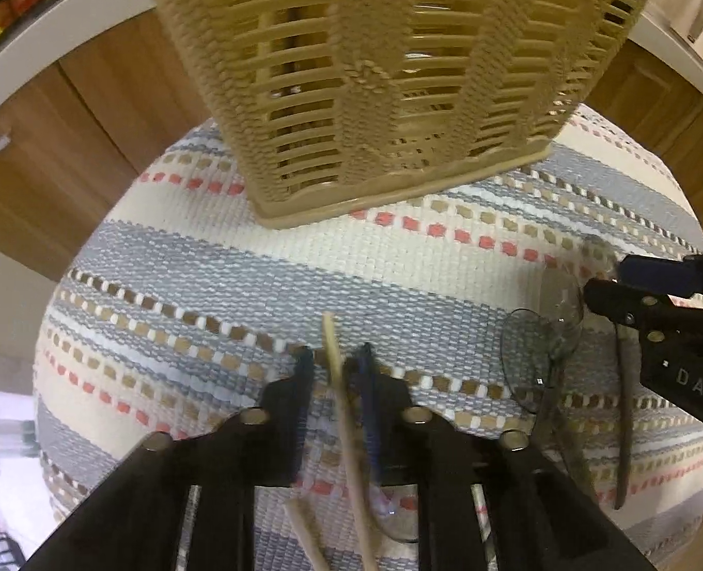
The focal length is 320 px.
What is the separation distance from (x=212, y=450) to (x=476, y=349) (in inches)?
4.38

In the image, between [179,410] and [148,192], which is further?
[148,192]

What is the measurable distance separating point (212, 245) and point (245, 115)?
0.261ft

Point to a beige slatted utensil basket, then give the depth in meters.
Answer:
(390, 55), 0.070 meters

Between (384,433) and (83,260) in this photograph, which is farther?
(83,260)

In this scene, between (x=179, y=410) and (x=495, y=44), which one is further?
(x=179, y=410)

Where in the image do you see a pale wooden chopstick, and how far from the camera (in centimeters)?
(344, 416), 12.2 centimeters

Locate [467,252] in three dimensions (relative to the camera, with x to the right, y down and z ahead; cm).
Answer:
(5.5, -1.5, 14.3)

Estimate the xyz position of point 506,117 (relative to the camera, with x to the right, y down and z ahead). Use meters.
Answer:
(0.067, -0.070, 0.110)

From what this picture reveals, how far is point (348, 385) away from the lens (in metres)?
0.126

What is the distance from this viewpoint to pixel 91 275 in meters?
0.135

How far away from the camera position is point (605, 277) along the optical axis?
0.458 feet

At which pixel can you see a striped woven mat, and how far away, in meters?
(235, 272), 0.140 meters

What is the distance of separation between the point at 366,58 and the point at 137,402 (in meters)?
0.168

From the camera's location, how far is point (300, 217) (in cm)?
14.2

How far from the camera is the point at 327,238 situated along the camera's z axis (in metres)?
0.144

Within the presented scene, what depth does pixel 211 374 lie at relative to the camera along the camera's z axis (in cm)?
12.7

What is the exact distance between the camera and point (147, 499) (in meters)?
0.046

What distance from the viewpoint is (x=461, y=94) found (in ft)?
0.299

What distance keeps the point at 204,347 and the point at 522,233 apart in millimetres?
164
